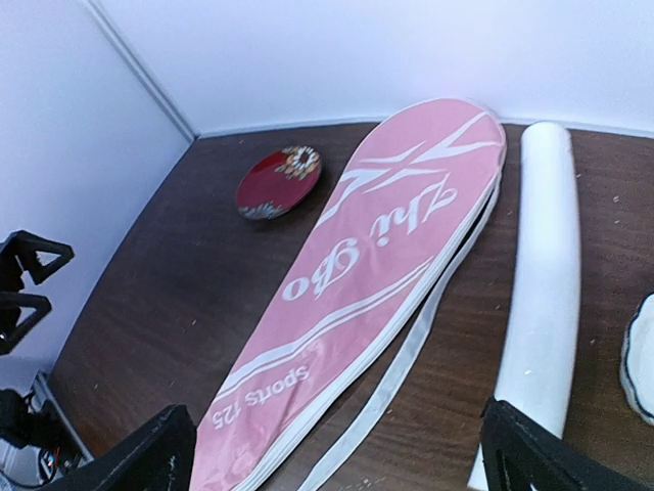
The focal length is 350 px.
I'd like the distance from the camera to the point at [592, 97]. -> 0.38 metres.
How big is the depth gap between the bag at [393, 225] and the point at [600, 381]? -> 0.17 metres.
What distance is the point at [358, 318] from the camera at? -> 0.36 metres.
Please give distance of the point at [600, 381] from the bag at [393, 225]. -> 0.28 metres.
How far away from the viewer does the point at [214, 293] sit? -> 0.48 metres.
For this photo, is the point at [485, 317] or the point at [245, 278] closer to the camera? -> The point at [485, 317].
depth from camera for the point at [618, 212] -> 0.31 metres.
